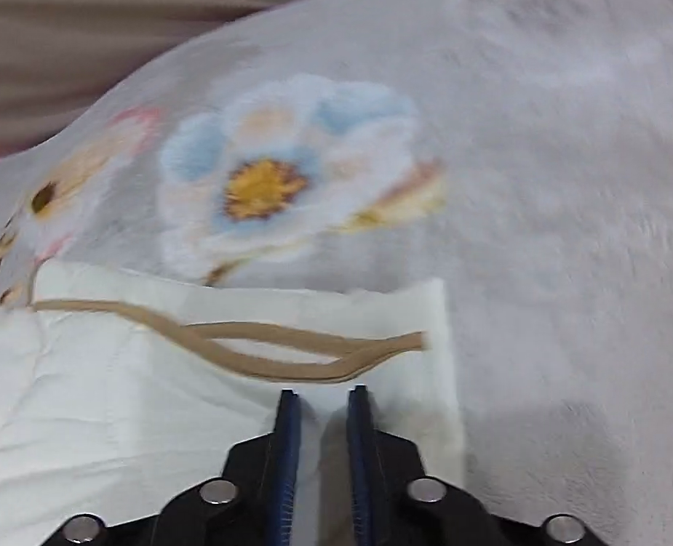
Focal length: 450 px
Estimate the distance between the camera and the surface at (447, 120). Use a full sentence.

As far as I can tell, the surface at (447, 120) is 0.242 m from the camera.

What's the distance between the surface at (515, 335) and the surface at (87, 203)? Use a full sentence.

Measured point to point, the surface at (515, 335) and the surface at (87, 203) are 0.305 m apart.

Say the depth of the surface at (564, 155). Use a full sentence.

Along the camera's viewing axis, the surface at (564, 155) is 0.203 m out.

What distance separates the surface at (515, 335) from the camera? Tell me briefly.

The depth at the surface at (515, 335) is 0.157 m.

